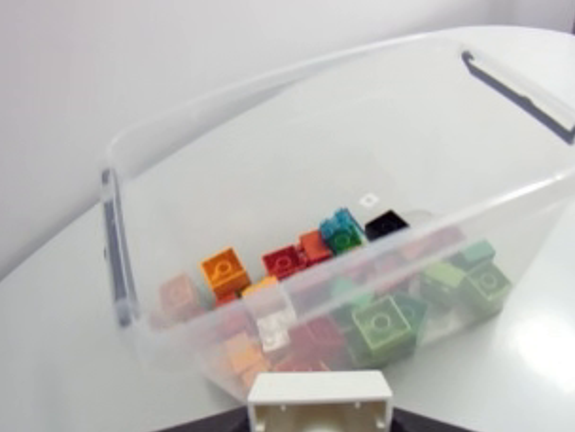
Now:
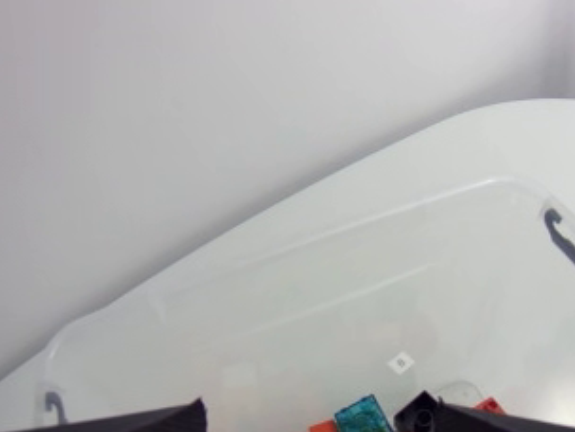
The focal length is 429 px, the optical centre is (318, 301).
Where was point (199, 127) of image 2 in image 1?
[195, 40]
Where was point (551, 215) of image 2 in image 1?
[466, 54]
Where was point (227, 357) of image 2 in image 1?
[241, 153]
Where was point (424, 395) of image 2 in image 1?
[390, 212]
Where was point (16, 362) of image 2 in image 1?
[27, 252]
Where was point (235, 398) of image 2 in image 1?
[244, 194]
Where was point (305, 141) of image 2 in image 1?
[280, 54]
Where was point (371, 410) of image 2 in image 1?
[347, 220]
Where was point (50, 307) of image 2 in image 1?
[62, 196]
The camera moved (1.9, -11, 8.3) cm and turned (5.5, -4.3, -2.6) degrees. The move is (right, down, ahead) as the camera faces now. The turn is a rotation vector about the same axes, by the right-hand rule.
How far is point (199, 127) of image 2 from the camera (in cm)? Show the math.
Same point in image 1: (195, 40)
Lens distortion: too large to triangulate
Estimated depth ≈ 42.0 cm
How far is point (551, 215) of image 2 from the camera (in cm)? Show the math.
Same point in image 1: (466, 54)
Lens distortion: too large to triangulate
Estimated depth ≈ 20.2 cm
